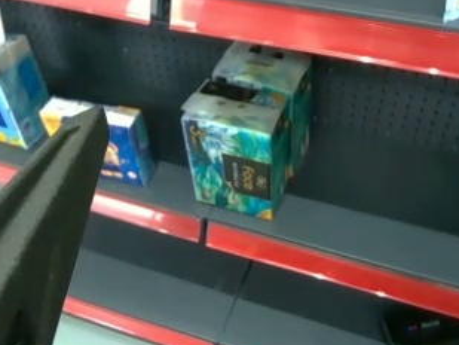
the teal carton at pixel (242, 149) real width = 150 mm
